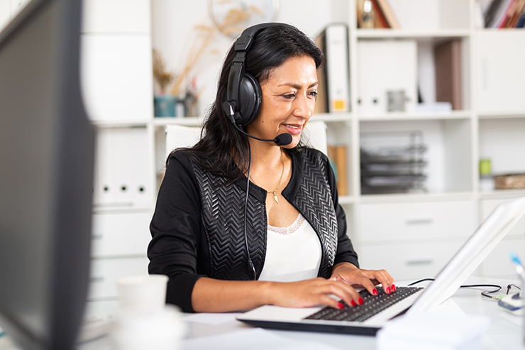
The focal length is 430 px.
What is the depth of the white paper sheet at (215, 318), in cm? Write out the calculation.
Edge pixels: (183, 319), (235, 318)
Actual size ≈ 9.5 cm
Size in pixels = √((235 − 183)² + (319 − 318)²) = 52 px
Depth = focal length × actual size / size in pixels = 430 × 9.5 / 52 = 78.6 cm
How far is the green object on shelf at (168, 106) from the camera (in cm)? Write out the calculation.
Edge pixels: (154, 106), (185, 106)
Actual size ≈ 16.5 cm
Size in pixels = 185 − 154 = 31 px
Depth = focal length × actual size / size in pixels = 430 × 16.5 / 31 = 228.9 cm
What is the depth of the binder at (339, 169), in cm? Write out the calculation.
Edge pixels: (338, 145), (339, 195)
Actual size ≈ 27.4 cm
Size in pixels = √((339 − 338)² + (195 − 145)²) = 50 px
Depth = focal length × actual size / size in pixels = 430 × 27.4 / 50 = 235.6 cm
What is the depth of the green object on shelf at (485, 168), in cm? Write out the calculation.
Edge pixels: (485, 158), (485, 175)
Actual size ≈ 9.8 cm
Size in pixels = 175 − 158 = 17 px
Depth = focal length × actual size / size in pixels = 430 × 9.8 / 17 = 247.9 cm
